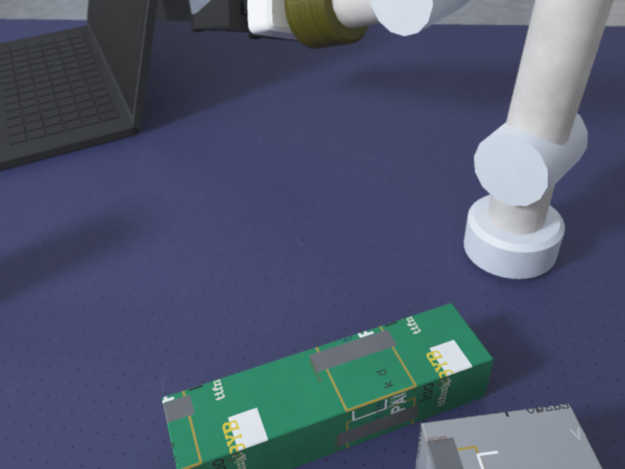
Query: From this vantage point, how far off is the box at pixel 330,395 in inches?
Result: 13.5
Query: Verify: the laptop at pixel 76,84 has smaller depth from the camera than point 476,441.
Result: no
Query: How much distance lies between the box at pixel 330,395 and the laptop at pixel 76,84, point to point in inches?
Result: 21.4
Query: Tell me how far into the scene point 488,361 sits, measured from the camera. Use inches.
Result: 14.1
